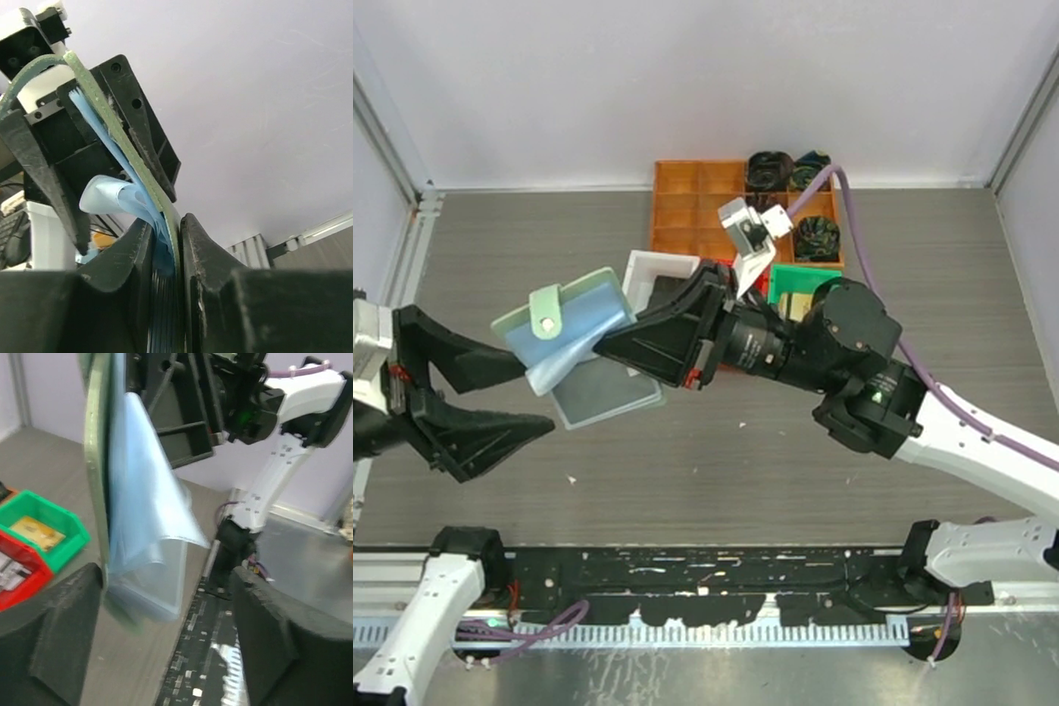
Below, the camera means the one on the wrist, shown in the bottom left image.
Test item: indicate whether the holder @ (x=97, y=464) is located left or right of the gripper.
Answer: Left.
Please estimate how far the holder @ (x=97, y=464) lies ahead of the gripper tips along its pointing axis. (in inches)
Answer: 0.8 in.
